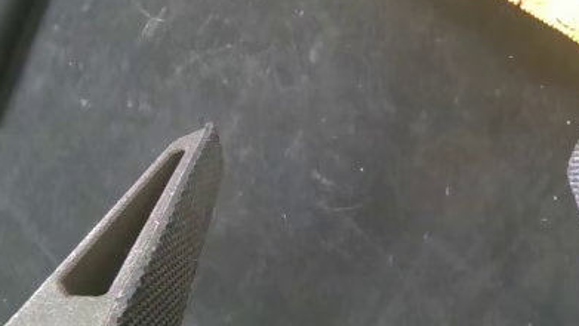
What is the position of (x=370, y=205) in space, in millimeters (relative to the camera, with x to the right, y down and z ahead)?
(47, 24, 273)

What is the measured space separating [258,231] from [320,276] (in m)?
0.048

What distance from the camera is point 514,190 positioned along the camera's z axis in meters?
0.241

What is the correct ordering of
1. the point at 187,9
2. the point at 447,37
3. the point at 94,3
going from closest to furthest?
the point at 447,37, the point at 187,9, the point at 94,3

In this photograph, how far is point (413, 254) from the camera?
10.24 inches

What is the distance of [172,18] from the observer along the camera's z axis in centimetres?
33.8

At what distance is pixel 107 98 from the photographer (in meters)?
0.353

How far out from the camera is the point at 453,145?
0.257 metres

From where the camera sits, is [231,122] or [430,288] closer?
[430,288]

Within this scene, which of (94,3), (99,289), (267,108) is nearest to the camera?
(99,289)

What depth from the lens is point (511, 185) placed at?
0.795 feet

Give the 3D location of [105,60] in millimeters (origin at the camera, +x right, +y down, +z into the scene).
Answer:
(-126, -72, 357)

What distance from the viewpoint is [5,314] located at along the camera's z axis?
1.222ft

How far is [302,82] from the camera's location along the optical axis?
0.296 metres

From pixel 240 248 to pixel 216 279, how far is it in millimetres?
25

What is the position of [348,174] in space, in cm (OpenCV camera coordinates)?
(3.5, 0.7, 28.0)

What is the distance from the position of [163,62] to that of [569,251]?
27.5 cm

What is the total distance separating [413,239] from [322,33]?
0.135 meters

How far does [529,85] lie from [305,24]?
13.7 centimetres

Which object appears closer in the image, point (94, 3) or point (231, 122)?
point (231, 122)

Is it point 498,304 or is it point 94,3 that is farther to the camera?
point 94,3

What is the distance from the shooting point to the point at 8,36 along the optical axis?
0.381 metres

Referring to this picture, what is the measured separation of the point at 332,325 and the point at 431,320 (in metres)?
0.057
